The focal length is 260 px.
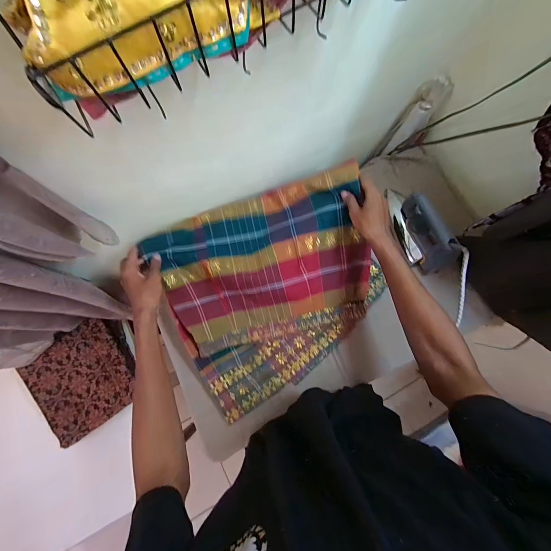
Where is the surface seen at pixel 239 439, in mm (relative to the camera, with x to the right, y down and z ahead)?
(-76, 349, 546)

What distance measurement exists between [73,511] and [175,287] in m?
0.999

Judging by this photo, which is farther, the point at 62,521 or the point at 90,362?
the point at 62,521

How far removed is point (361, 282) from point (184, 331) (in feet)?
1.290

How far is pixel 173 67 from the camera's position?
0.191 metres

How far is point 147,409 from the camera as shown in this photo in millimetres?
374

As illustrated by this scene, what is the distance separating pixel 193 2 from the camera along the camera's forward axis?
0.170 metres

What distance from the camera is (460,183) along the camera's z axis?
24.79 inches

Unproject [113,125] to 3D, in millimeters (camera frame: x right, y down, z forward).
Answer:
(-215, -199, 342)

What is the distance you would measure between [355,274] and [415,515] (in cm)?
40.1

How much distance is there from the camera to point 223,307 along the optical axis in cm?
55.4

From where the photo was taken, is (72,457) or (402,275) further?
(72,457)

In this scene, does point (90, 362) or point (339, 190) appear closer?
point (339, 190)

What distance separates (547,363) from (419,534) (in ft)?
1.747

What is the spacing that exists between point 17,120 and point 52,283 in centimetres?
23.4

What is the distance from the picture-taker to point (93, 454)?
3.213 ft

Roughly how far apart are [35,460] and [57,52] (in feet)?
4.042

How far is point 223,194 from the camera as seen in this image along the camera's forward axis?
1.650 ft

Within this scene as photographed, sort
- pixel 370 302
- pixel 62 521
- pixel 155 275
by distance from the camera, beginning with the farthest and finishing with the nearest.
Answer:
pixel 62 521
pixel 370 302
pixel 155 275

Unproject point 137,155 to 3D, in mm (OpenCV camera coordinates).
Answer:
(-206, -178, 384)

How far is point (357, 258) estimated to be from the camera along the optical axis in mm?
556

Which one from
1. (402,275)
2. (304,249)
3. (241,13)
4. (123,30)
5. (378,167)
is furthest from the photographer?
(378,167)

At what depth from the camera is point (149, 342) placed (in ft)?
1.360
